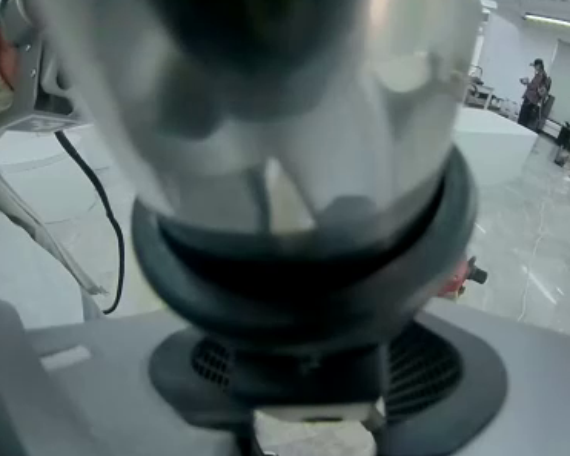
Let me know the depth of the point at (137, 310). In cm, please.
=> The point at (137, 310) sits about 99.5 cm away.
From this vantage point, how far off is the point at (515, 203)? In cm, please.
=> About 148.2 cm.
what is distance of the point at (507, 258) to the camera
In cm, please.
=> Approximately 110.0 cm.
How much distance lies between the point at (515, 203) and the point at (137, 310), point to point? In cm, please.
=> I get 281.1 cm.
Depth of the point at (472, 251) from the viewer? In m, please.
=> 1.185 m from the camera.
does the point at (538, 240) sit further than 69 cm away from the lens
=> yes
